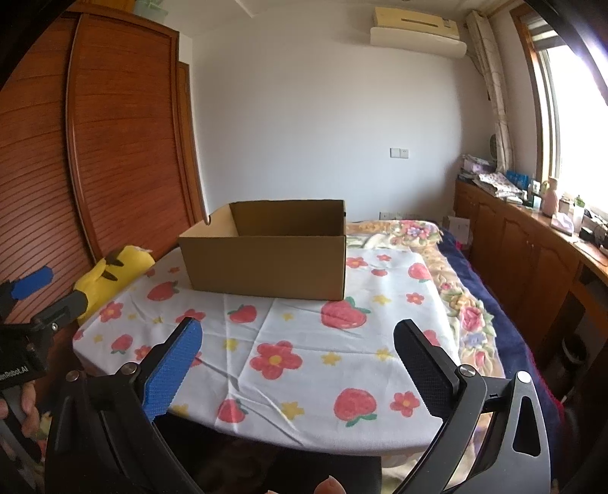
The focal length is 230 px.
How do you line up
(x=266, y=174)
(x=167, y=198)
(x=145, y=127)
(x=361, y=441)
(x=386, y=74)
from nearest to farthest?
1. (x=361, y=441)
2. (x=145, y=127)
3. (x=167, y=198)
4. (x=386, y=74)
5. (x=266, y=174)

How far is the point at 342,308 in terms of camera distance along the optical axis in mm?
378

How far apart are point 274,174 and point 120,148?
4.973 feet

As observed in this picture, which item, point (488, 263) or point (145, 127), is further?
point (488, 263)

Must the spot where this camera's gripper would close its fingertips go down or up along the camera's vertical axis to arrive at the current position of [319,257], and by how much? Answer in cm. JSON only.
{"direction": "up", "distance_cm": 2.7}

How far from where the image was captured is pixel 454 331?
0.576 m

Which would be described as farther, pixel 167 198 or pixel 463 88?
pixel 463 88

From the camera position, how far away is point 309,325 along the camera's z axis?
349mm

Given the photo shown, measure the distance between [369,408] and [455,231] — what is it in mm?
1927

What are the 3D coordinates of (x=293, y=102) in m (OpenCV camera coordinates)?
(-0.046, -1.305, 1.765)

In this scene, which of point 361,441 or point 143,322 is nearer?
point 361,441

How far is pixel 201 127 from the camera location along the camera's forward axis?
199.0cm

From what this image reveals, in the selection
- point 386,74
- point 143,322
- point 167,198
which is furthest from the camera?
point 386,74

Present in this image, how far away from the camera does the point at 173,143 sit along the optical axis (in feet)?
3.501

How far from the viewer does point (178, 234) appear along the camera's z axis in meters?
1.186

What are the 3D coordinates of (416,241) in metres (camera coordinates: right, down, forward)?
(0.636, -0.050, 1.147)

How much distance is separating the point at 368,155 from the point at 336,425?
203.2 centimetres

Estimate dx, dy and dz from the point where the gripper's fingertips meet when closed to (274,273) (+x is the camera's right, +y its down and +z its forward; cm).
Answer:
(-4.0, 0.1, 25.9)

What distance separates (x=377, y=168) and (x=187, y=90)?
201.2 centimetres

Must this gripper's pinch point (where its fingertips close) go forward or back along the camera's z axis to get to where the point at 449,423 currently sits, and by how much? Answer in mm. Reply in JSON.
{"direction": "back", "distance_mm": 89}

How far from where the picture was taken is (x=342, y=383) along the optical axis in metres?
0.247

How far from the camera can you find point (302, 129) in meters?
1.863

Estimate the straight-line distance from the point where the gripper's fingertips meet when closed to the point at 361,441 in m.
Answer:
0.177

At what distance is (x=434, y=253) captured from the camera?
1023 mm

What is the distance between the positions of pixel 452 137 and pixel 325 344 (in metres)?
2.184

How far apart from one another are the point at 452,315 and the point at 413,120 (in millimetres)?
1734

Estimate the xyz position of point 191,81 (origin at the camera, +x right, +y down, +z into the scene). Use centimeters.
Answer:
(-110.0, -174.7, 176.0)
